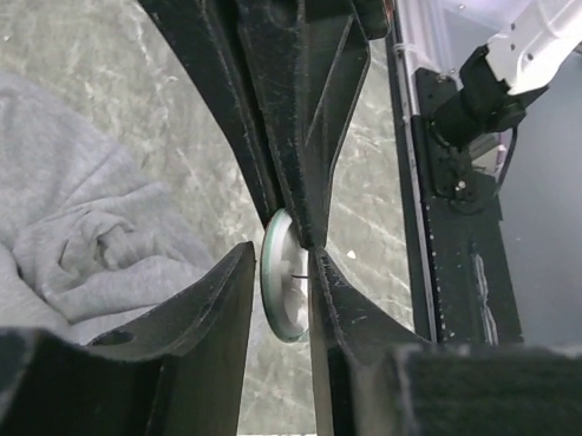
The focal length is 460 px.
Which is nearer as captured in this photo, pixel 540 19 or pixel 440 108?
pixel 540 19

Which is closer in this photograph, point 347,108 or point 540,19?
point 347,108

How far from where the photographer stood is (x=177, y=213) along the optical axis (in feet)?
1.393

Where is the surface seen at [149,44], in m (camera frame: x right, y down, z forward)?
(-0.150, -0.184, 0.483)

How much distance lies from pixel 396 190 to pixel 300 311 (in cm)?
42.7

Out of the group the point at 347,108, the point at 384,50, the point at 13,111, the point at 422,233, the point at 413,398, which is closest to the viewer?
the point at 413,398

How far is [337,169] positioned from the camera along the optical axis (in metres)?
0.524

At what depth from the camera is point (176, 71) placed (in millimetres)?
485

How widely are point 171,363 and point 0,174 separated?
381mm

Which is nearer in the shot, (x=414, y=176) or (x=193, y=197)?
(x=193, y=197)

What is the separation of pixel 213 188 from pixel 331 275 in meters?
0.352

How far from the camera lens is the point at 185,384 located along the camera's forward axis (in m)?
0.072

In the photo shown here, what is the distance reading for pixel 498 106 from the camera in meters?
0.494

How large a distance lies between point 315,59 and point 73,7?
42.4 centimetres

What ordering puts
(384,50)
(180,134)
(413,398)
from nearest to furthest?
(413,398), (180,134), (384,50)

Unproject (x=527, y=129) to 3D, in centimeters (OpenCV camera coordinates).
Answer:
(36.8, -13.8, 70.6)

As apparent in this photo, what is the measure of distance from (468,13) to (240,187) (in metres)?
0.555

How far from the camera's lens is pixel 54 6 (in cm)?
45.4

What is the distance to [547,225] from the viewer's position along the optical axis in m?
0.640

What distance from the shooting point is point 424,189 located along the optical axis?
56.4cm

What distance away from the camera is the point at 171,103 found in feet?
1.537

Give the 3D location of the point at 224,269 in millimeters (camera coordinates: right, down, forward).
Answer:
(-17, 13, 120)

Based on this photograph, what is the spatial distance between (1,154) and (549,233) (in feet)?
2.146
